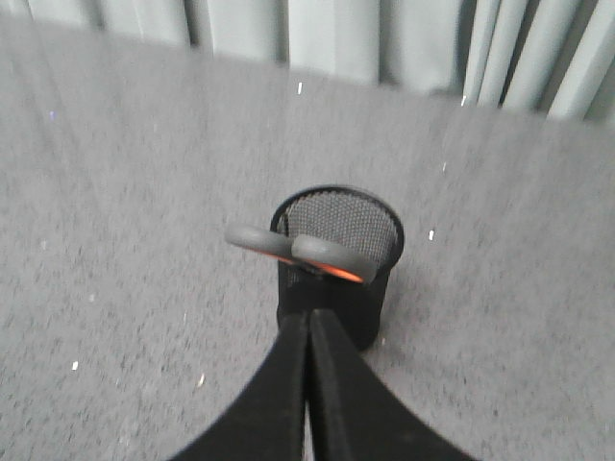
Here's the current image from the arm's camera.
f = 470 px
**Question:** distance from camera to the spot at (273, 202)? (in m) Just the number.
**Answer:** 0.471

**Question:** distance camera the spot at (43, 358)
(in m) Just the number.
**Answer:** 0.338

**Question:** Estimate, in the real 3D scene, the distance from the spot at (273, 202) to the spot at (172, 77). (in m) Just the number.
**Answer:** 0.288

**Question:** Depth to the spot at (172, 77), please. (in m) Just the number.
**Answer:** 0.642

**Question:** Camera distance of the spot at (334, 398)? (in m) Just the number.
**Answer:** 0.076

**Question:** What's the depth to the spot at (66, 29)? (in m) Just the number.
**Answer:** 0.730

